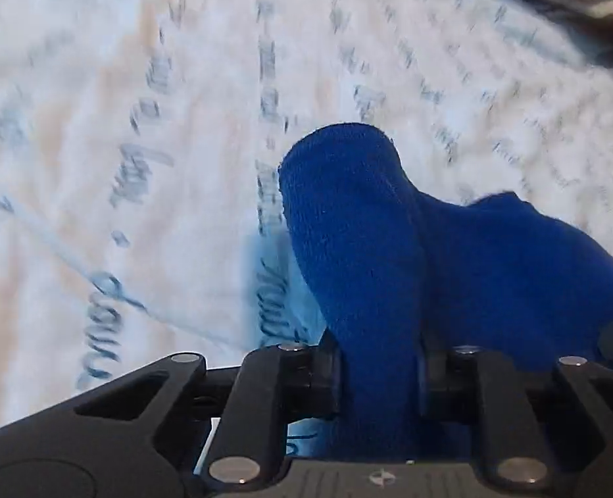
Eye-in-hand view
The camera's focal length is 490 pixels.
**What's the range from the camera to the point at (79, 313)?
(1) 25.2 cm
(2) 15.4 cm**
(2) 15.4 cm

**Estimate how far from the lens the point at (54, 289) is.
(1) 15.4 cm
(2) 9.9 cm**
(1) 15.4 cm

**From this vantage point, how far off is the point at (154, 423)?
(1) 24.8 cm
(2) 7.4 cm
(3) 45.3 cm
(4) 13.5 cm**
(2) 7.4 cm

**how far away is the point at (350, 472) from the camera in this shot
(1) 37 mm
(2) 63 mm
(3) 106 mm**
(2) 63 mm

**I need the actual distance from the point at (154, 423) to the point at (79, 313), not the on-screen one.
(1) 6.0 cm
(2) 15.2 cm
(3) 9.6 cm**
(3) 9.6 cm

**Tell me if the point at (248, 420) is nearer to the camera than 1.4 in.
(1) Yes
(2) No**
(2) No

